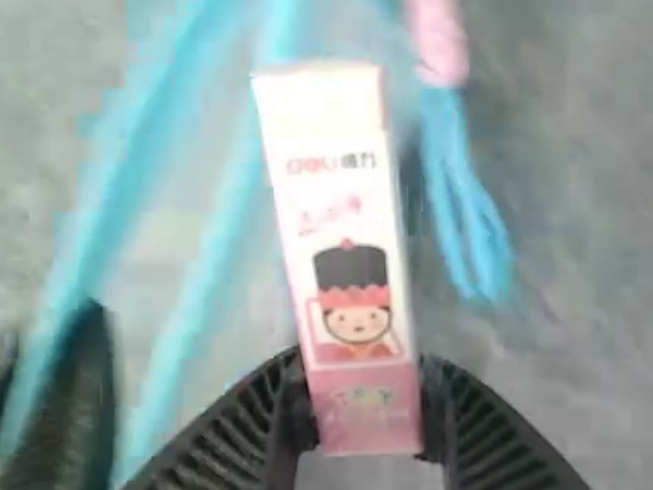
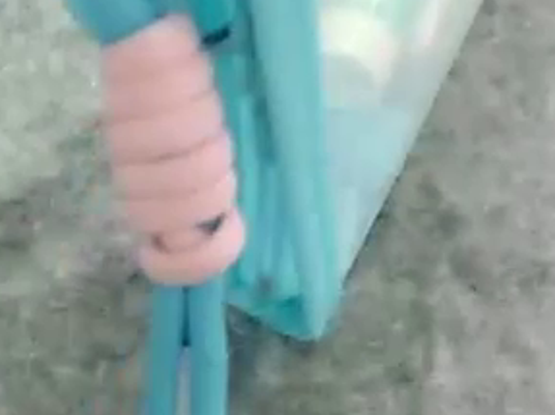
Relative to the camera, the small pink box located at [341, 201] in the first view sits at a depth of eleven centimetres.
